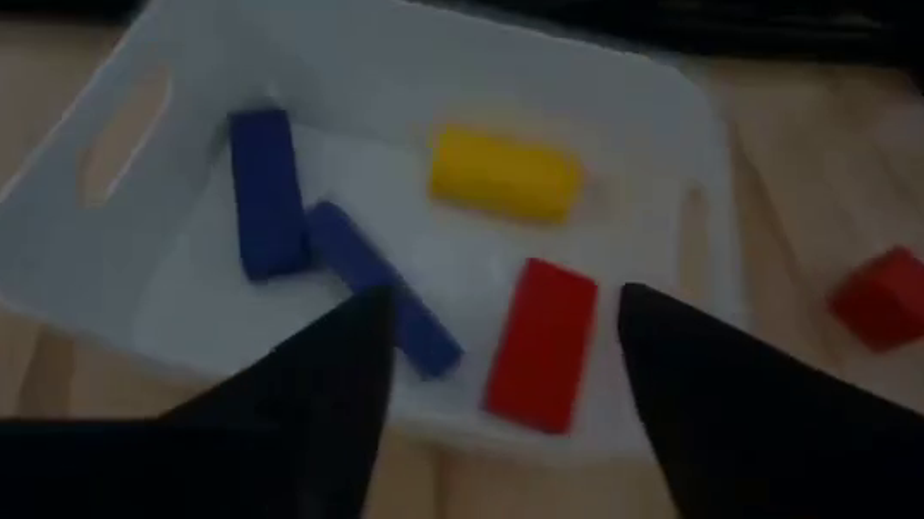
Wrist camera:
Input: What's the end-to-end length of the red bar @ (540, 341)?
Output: 62 mm
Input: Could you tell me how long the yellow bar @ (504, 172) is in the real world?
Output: 62 mm
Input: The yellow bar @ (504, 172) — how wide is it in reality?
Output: 33 mm
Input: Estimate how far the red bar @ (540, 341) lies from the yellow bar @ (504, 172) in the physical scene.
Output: 69 mm
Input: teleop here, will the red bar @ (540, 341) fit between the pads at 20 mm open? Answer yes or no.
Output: no
